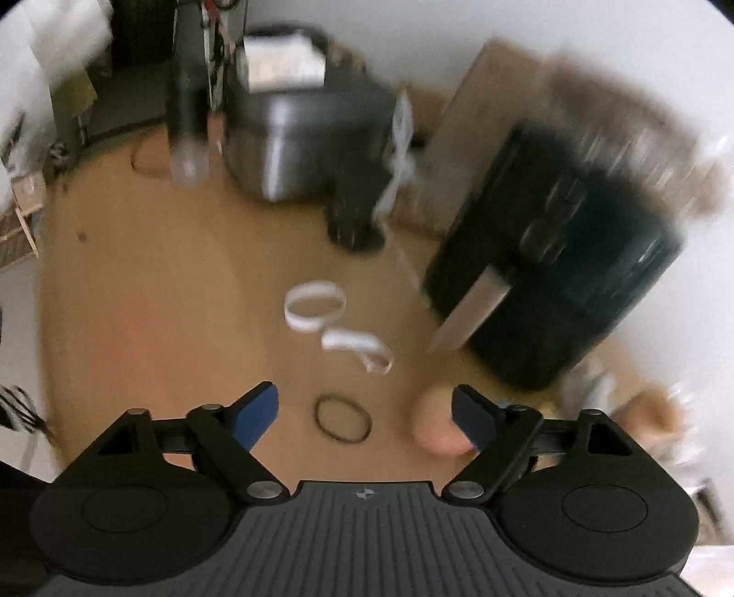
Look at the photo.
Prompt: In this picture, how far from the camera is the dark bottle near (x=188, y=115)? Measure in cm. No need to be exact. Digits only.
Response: 42

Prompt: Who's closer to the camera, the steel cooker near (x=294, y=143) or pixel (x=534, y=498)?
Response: pixel (x=534, y=498)

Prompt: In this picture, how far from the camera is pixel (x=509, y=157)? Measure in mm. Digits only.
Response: 378

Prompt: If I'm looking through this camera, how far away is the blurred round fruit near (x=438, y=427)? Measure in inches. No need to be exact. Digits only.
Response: 12

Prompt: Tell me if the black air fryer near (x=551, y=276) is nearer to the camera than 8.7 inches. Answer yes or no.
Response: no

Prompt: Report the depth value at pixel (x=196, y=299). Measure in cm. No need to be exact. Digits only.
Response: 40

